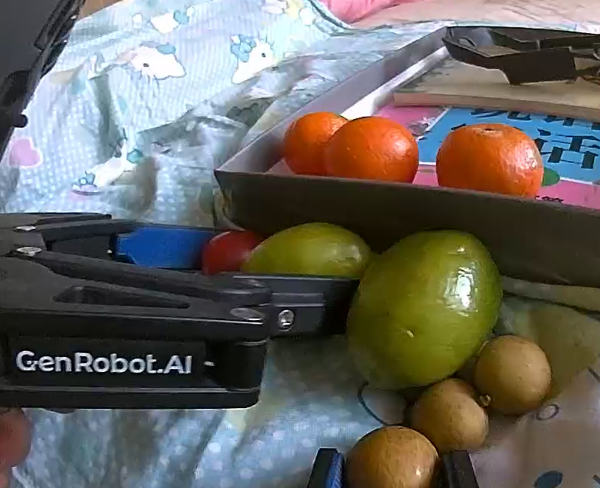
- depth of the spot at (543, 143)
(in inches) Number only.
= 8.5
- ok so the spot at (431, 318) and the spot at (62, 129), which one is further away from the camera in this shot
= spot at (62, 129)
- How far into the scene is the spot at (257, 444), counting from the camera in inches? Number only.
= 5.1
- Estimate the camera's range to the spot at (15, 204). (in inches) Number only.
= 13.9
- I want to know how far the spot at (320, 333) is from the camera. (in inches) Number only.
= 5.8
